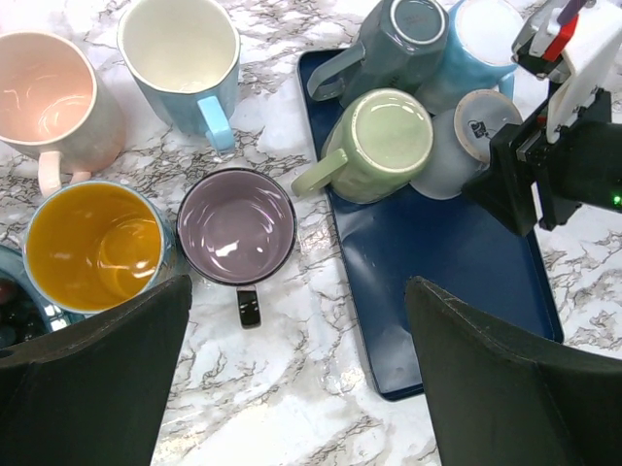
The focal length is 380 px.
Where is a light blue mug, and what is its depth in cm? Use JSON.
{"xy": [180, 44], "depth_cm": 29.2}
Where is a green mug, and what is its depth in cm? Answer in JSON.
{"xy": [376, 149], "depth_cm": 30.7}
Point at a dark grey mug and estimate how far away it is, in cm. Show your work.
Pixel: (396, 52)
Edges: (359, 35), (416, 90)
Apparent span = √((416 − 359)² + (90 − 35)²) = 79 px
Physical span ≈ 6.9 cm
Distance = focal length × physical span / apparent span = 380 × 6.9 / 79 = 33.2 cm
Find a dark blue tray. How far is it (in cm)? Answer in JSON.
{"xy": [402, 237], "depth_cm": 39.5}
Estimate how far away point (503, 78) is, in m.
0.348
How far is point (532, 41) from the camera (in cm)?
22.1
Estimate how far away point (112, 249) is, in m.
0.336
